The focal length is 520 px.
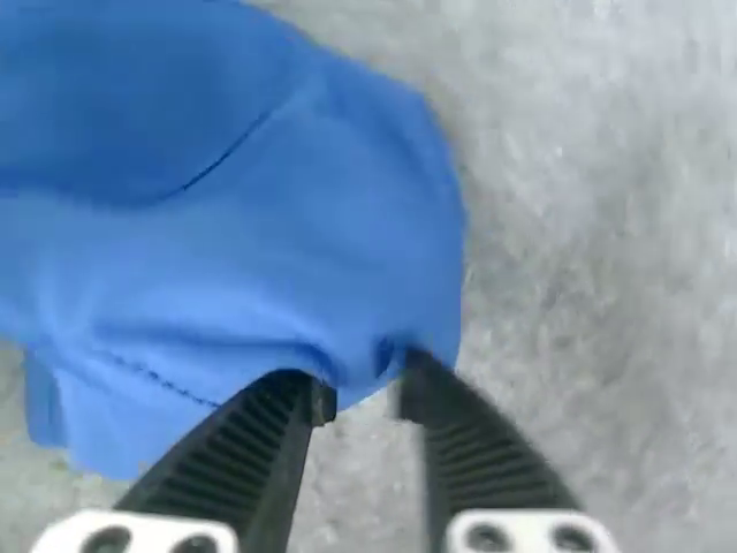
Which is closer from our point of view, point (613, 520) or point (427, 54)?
point (427, 54)

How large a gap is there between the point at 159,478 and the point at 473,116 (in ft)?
0.615

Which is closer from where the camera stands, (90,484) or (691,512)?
(90,484)

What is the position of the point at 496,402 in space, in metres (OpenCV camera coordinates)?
(0.057, 0.060, 0.249)

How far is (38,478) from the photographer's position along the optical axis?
0.231m

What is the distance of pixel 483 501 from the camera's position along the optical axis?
0.281 ft

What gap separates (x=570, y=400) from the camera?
25.3 cm

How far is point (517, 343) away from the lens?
0.803ft

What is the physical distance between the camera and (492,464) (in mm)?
93

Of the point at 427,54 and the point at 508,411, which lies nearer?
the point at 427,54

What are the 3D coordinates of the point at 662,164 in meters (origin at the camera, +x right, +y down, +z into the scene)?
(0.129, -0.051, 0.237)

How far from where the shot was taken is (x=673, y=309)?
25.1cm

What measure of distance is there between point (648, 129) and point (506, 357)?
0.398 feet

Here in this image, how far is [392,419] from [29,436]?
0.523 feet

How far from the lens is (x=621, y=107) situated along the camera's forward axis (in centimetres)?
23.0

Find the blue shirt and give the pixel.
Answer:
(230,207)

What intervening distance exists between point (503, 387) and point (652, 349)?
0.076 m

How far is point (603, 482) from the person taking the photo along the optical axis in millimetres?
264
